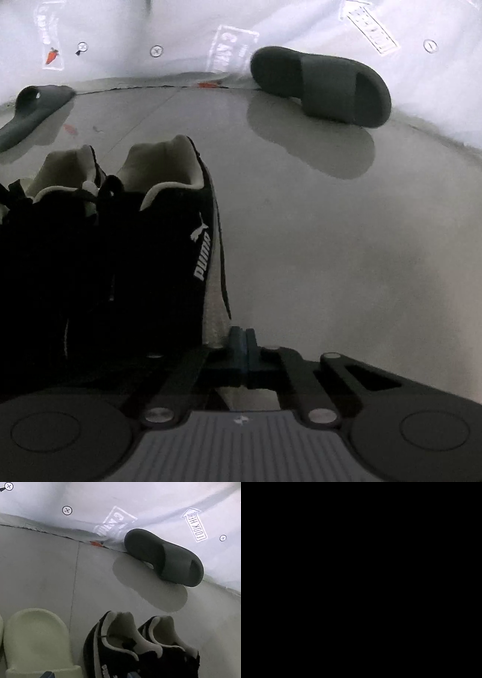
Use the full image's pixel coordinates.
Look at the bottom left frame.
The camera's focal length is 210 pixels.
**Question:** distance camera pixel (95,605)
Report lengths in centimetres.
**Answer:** 41.7 centimetres, roughly.

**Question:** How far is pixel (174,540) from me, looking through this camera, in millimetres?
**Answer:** About 713 millimetres.

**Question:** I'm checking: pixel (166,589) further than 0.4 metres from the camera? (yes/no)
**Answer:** Yes.

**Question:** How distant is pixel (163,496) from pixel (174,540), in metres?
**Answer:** Approximately 0.162 metres.

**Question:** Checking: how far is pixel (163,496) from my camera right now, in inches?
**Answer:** Estimated at 24.5 inches.

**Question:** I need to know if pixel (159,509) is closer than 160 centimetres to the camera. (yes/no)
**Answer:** Yes.

